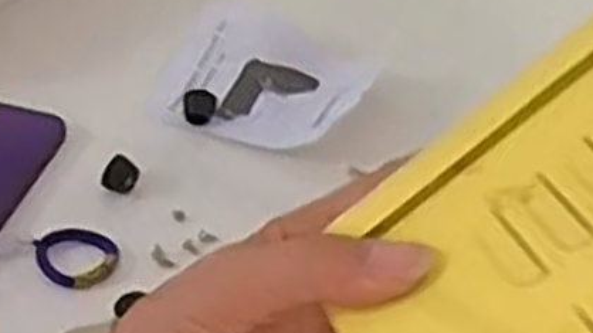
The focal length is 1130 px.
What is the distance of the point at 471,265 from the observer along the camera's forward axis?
1.008 ft

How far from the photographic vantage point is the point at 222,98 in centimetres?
64.0

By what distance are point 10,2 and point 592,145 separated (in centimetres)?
48.5

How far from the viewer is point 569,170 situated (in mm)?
307

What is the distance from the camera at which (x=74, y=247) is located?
546 millimetres

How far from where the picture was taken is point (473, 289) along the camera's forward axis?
0.302 m

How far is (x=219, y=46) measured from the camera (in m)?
0.649

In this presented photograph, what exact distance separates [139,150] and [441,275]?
32.8 centimetres

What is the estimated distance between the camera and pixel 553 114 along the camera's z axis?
1.048 ft

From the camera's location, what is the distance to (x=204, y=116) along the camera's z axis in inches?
24.87

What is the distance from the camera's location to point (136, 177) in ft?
1.911

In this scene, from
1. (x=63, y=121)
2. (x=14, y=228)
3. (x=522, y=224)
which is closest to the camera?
(x=522, y=224)

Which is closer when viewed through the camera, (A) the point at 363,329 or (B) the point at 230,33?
(A) the point at 363,329

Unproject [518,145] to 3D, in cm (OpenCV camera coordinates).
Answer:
(6.1, -0.6, 32.1)

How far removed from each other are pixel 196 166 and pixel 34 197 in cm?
9.1

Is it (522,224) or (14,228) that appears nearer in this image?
(522,224)

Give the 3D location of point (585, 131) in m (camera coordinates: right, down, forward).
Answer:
(0.077, -0.010, 0.311)

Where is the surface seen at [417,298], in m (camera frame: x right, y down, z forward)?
(0.033, 0.036, 0.311)

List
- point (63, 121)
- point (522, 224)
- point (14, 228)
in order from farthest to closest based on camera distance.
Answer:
point (63, 121), point (14, 228), point (522, 224)

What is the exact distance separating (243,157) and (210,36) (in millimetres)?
80

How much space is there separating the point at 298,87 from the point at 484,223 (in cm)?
34.8

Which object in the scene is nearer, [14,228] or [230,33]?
[14,228]

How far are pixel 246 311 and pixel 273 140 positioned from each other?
29.7 cm
